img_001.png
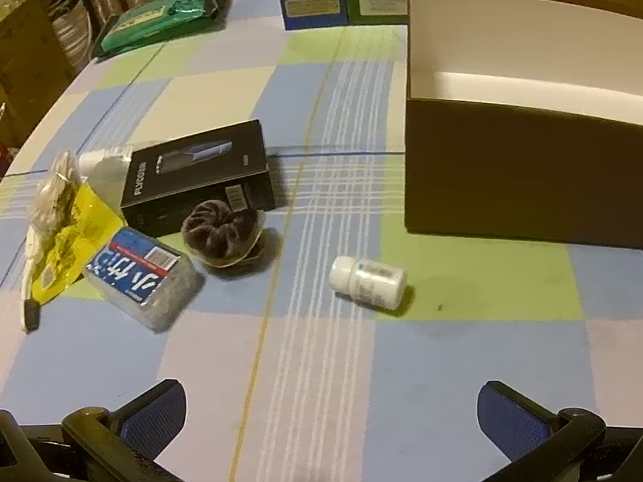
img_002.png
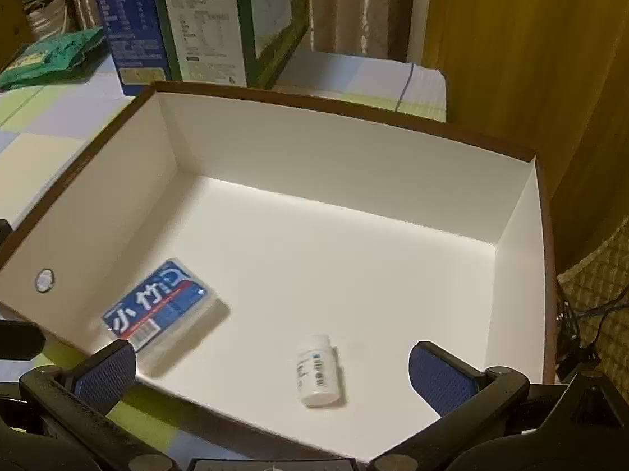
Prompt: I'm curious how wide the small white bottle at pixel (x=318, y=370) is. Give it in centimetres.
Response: 3.1 cm.

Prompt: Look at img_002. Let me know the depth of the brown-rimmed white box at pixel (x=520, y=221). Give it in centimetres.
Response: 29.3 cm.

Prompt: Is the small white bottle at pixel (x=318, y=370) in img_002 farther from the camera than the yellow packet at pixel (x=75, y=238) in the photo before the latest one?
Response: No.

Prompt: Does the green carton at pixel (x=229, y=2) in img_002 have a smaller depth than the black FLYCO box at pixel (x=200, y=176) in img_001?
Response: No.

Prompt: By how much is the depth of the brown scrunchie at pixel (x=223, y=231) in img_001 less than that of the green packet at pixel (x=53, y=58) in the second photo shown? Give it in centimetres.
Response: 29.2 cm.

